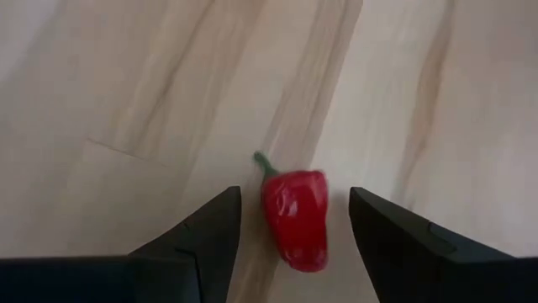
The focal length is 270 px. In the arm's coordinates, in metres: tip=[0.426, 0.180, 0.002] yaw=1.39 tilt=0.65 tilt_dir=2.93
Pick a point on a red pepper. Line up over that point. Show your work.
Red pepper: at (294, 190)
Spot straight below the gripper: (296, 199)
Gap right in the picture ≈ -0.001 m
Gap up in the picture ≈ 0.002 m
Picture right, in the arm's axes = (cos(yaw), sin(yaw)) = (cos(1.39), sin(1.39)) = (0.180, 0.984)
Picture up, in the arm's axes = (-sin(yaw), cos(yaw)) = (-0.984, 0.180)
Move = gap right × picture right + gap up × picture up = -0.001 × (0.180, 0.984) + 0.002 × (-0.984, 0.180) = (-0.002, -0.001) m
Target = tip + move = (0.426, 0.180) + (-0.002, -0.001) = (0.424, 0.179) m
Length of the move = √((-0.002)² + (-0.001)²) = 0.002 m
Lined up before moving (within 0.02 m)? 0.002 < 0.02, so yes
